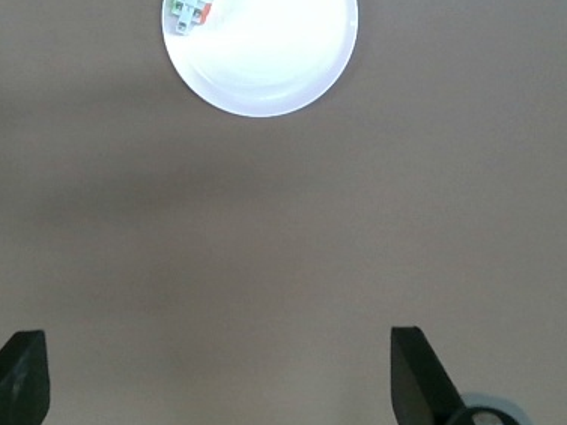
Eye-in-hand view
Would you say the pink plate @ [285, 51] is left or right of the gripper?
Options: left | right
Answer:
right
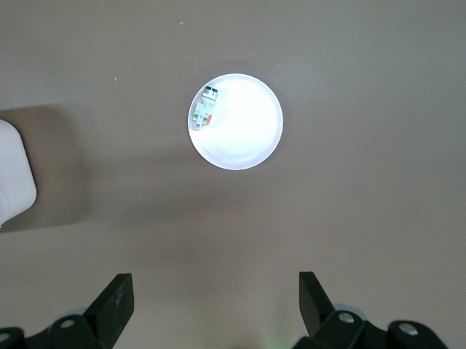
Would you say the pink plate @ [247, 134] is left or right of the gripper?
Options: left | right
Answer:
right
